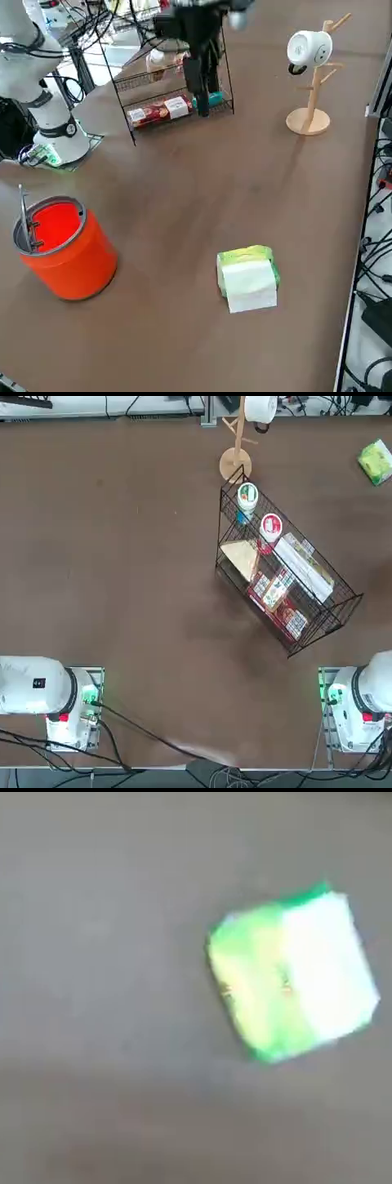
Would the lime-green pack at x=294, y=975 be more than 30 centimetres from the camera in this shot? Yes
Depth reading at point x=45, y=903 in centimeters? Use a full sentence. Seen from the camera, point x=45, y=903 lies at a depth of 50 centimetres.
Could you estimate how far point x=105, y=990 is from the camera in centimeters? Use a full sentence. In this image, the depth of point x=105, y=990 is roughly 51 centimetres.
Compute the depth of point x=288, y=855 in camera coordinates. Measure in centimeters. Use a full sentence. The distance between the camera and point x=288, y=855 comes out to 54 centimetres.
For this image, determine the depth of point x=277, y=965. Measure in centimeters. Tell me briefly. Measured from the camera, point x=277, y=965 is 47 centimetres away.
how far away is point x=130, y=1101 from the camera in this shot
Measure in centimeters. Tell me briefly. In camera coordinates, point x=130, y=1101 has a depth of 51 centimetres.
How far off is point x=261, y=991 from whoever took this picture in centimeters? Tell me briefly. The z-distance from the camera to point x=261, y=991 is 48 centimetres.
